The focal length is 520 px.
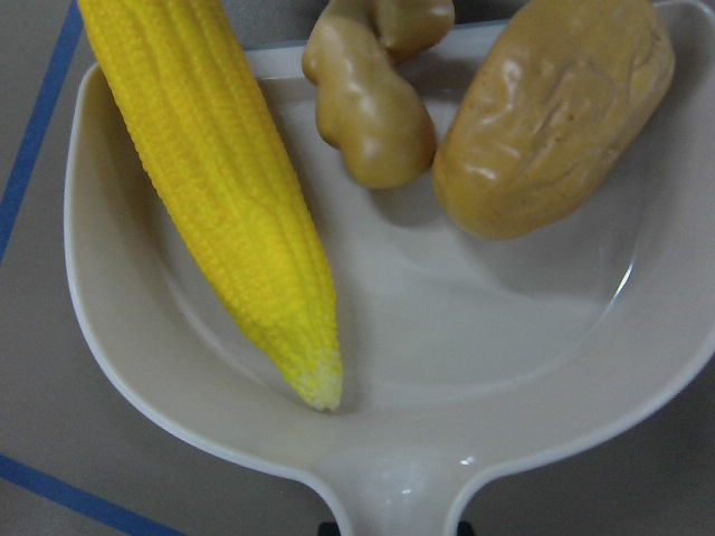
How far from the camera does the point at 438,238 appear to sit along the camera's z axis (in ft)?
0.687

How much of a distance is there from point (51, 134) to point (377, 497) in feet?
0.705

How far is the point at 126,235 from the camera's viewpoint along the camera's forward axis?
208 millimetres

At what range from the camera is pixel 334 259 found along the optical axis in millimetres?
214

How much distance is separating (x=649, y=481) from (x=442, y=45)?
0.628 feet

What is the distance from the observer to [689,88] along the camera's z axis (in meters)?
0.186

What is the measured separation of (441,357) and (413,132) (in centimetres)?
8.9

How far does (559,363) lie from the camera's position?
20.3 cm

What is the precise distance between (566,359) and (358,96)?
5.01 inches

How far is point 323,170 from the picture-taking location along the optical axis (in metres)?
0.215

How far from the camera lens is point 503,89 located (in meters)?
0.157

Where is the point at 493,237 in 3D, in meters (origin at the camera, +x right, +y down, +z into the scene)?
(0.047, -0.012, 0.179)

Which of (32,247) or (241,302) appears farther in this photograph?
(32,247)

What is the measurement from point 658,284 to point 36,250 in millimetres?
262

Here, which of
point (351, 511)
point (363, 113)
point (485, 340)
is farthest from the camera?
point (485, 340)

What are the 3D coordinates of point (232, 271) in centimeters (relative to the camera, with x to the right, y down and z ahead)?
(-4.5, 0.0, 18.7)

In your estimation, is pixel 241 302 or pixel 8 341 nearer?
pixel 241 302

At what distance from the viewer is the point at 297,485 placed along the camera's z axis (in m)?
0.220

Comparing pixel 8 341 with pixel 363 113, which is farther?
pixel 8 341

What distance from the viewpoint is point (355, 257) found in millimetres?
214

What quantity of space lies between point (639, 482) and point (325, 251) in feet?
0.511

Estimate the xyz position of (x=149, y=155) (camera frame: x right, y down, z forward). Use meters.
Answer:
(-0.076, -0.042, 0.189)

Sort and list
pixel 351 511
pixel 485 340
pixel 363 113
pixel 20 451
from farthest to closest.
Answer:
pixel 20 451, pixel 485 340, pixel 363 113, pixel 351 511
